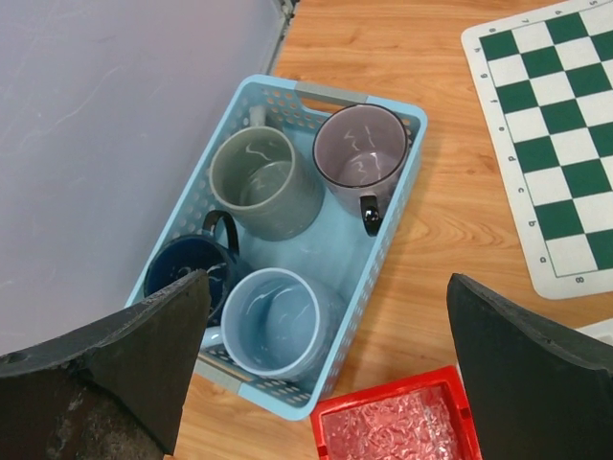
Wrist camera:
Distance (the spot at pixel 155,38, the spot at pixel 298,419) (cm) = 38.9
the spot at pixel 372,59 z-depth (cm) = 51.9
shallower of the spot at pixel 29,306 and the spot at pixel 102,256 = spot at pixel 29,306
the spot at pixel 155,38 or the spot at pixel 298,419 nearer camera = spot at pixel 298,419
distance camera to the spot at pixel 517,91 (cm) = 44.4
the spot at pixel 434,99 to the spot at pixel 372,59 dist (cm) = 10.1
estimated depth of the spot at pixel 434,99 (cm) = 47.4
